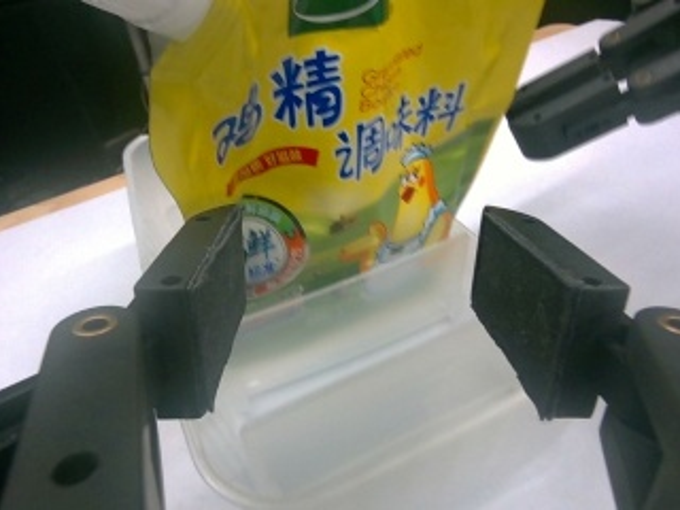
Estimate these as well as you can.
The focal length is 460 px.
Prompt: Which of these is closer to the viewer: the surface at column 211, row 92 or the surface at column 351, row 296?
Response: The surface at column 211, row 92 is nearer.

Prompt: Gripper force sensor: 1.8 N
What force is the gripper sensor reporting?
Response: The gripper force sensor reads 1.8 N.

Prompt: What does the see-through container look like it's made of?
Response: It looks like it's made of translucent plastic.

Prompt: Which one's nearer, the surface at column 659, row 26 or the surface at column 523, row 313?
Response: The surface at column 523, row 313 is in front.

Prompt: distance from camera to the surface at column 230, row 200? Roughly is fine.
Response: Looks like 0.15 m.

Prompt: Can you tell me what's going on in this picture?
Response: A yellow and green packet with Chinese writing and a cartoon chicken stands in a translucent container on a white surface, with dark gripper jaws in the foreground and part of another dark mechanical arm at the right.

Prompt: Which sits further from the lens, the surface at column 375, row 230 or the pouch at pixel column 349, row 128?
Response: The surface at column 375, row 230 is more distant.

